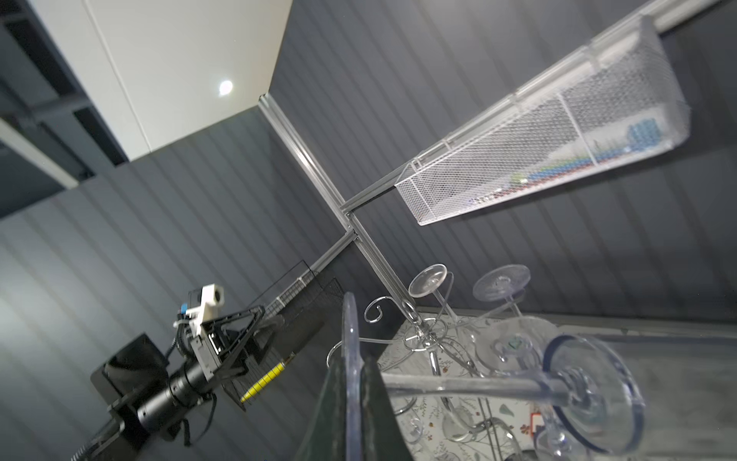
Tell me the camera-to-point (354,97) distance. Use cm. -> 67.5 centimeters
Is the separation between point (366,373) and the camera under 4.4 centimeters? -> no
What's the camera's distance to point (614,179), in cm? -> 41.2 centimeters
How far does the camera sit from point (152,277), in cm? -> 69.1 centimeters
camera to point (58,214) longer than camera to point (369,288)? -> no
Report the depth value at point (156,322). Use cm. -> 67.7 centimeters
